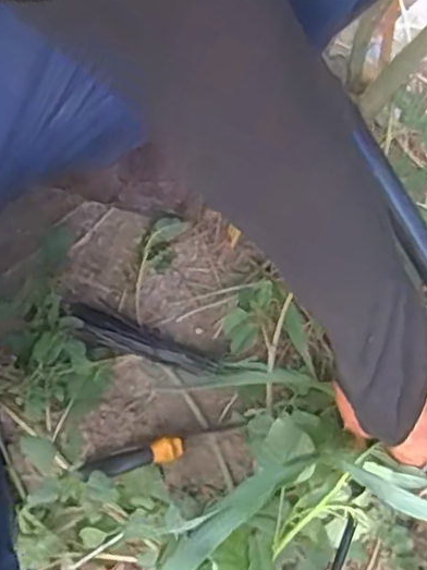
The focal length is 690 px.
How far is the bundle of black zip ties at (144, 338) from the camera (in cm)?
59.7
